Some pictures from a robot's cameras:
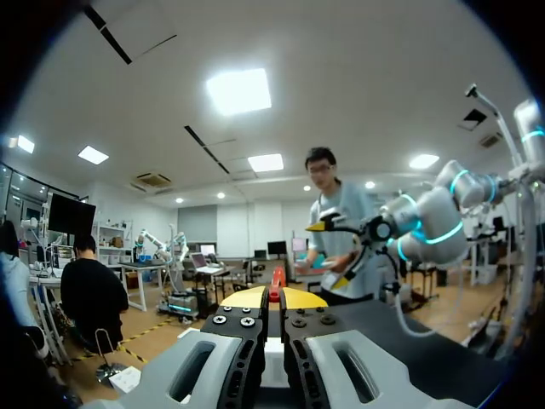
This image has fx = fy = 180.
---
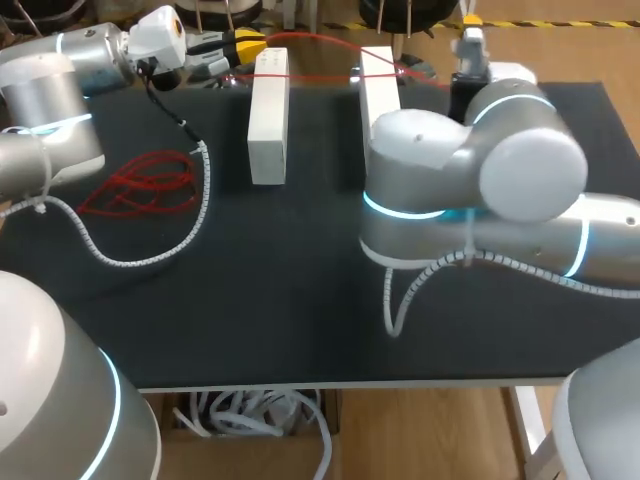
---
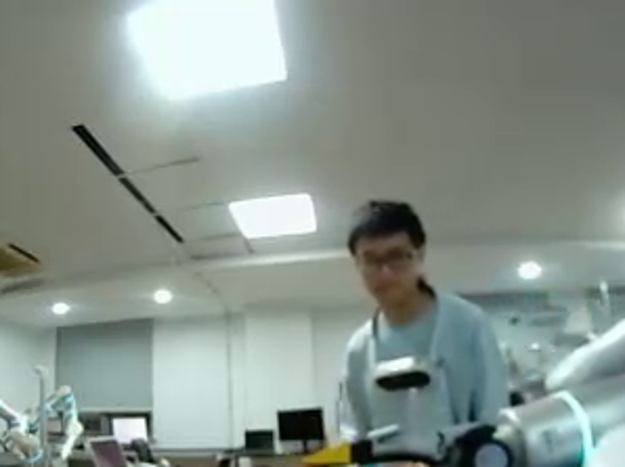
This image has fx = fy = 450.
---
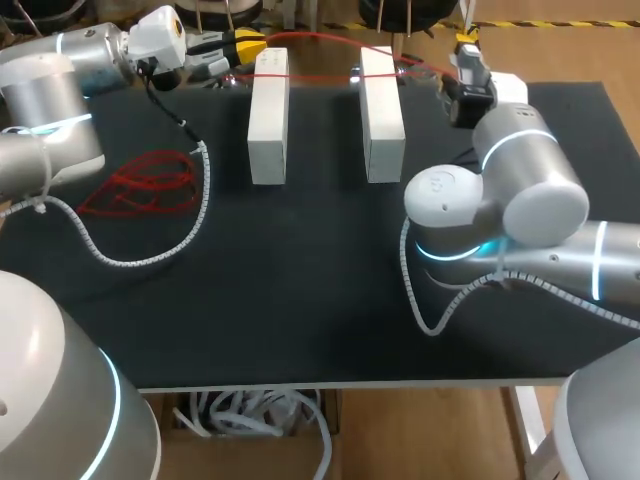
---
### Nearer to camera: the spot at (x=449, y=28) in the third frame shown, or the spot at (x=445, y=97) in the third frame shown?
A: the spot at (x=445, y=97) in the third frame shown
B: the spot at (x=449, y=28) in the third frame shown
B

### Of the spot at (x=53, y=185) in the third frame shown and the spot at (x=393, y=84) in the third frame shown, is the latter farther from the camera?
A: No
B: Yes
A

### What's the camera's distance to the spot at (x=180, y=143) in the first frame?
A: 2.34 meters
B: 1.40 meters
A

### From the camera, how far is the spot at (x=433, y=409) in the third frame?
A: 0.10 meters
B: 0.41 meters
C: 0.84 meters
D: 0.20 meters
C

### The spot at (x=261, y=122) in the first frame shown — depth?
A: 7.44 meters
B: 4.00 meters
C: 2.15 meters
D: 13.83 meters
C

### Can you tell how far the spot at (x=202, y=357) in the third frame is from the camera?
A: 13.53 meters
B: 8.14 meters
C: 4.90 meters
C

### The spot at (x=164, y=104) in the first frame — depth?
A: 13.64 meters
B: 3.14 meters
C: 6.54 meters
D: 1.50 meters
D

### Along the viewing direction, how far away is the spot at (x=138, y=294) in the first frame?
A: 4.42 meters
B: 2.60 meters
B

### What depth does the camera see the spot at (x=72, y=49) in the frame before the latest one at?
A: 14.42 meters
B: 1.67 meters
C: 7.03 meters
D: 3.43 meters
B

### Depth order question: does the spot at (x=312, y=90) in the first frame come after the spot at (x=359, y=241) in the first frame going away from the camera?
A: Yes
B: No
A

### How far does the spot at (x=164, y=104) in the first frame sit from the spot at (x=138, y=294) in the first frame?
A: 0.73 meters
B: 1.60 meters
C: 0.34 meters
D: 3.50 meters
D

